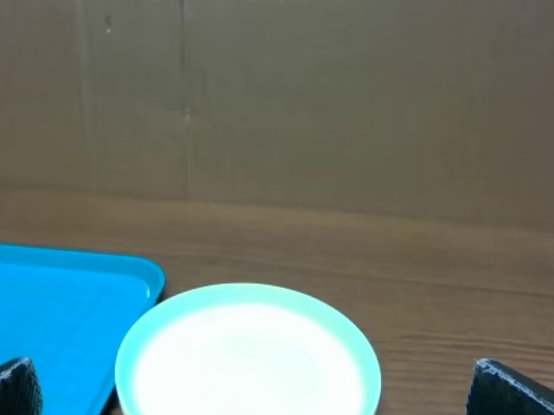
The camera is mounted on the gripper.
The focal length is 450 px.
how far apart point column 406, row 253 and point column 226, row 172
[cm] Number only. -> 26.5
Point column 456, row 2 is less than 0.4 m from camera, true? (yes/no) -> no
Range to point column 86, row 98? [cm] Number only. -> 60.9
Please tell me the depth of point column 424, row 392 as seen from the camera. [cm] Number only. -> 33.9
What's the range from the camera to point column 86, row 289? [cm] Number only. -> 42.5
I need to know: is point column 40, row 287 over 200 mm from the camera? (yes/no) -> yes
